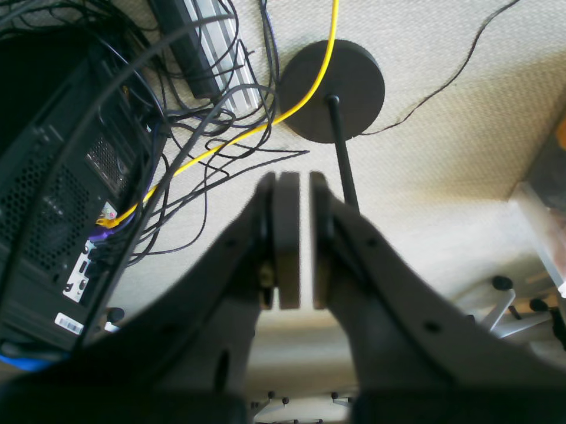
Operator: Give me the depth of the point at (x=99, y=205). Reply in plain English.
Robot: 0.499 m or so.
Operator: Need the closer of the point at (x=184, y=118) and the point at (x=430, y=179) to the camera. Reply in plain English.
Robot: It looks like the point at (x=184, y=118) is nearer.
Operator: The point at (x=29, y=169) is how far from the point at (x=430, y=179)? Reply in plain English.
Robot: About 0.865 m.
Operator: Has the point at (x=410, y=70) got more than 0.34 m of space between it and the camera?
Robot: yes
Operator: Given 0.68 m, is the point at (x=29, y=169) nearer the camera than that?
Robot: yes
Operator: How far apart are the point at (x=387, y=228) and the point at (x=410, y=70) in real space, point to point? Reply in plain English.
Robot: The distance is about 0.558 m.
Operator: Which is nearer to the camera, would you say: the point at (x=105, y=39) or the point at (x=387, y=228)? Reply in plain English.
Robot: It looks like the point at (x=105, y=39) is nearer.
